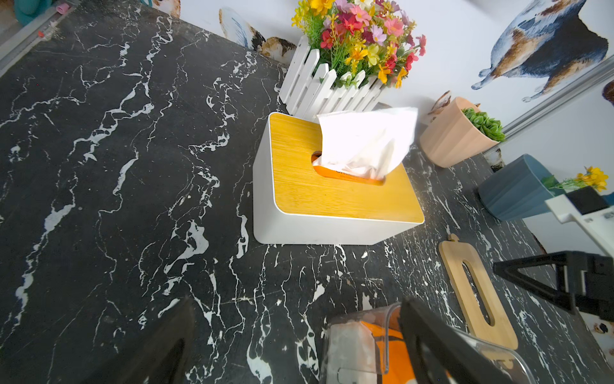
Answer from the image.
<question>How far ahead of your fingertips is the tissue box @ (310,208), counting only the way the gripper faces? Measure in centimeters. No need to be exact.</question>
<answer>The tissue box @ (310,208) is 12 cm ahead.</answer>
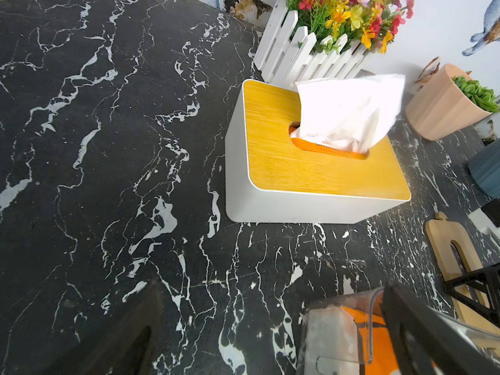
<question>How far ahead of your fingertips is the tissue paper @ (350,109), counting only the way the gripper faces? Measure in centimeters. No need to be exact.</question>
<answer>The tissue paper @ (350,109) is 18 cm ahead.</answer>
